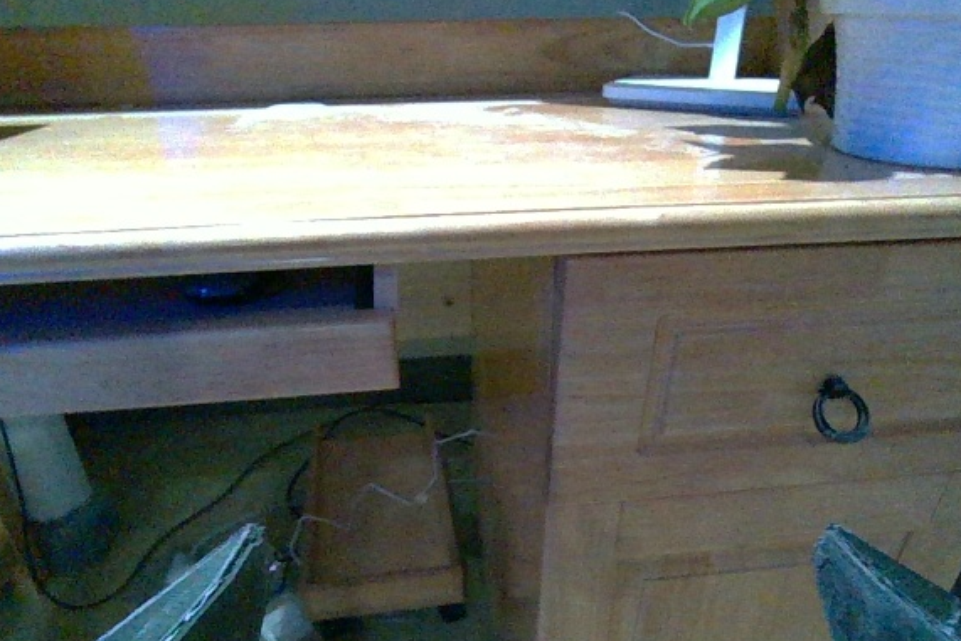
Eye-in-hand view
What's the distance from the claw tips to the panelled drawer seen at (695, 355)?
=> About 36.9 cm
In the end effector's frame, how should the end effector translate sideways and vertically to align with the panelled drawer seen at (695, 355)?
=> Right by 13.2 cm and down by 12.5 cm
